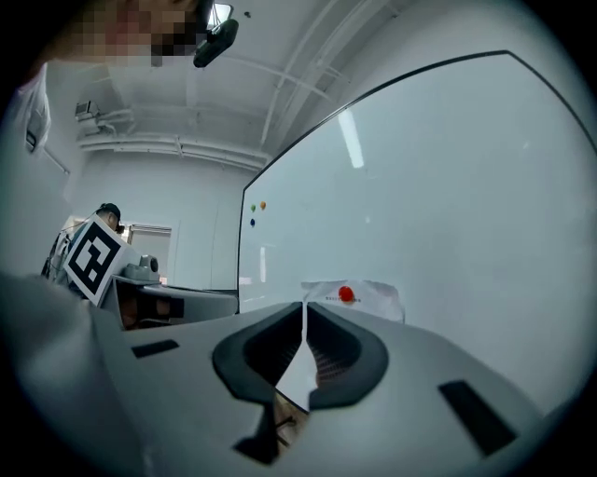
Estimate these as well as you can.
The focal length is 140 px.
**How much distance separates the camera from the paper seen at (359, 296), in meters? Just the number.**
0.219

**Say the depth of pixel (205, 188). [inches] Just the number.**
65.6

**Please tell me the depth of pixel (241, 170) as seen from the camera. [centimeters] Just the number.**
199.4

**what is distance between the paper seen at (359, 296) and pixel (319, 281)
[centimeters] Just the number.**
9.0

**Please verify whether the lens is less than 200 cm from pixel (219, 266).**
yep

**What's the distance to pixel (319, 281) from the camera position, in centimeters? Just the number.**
28.4

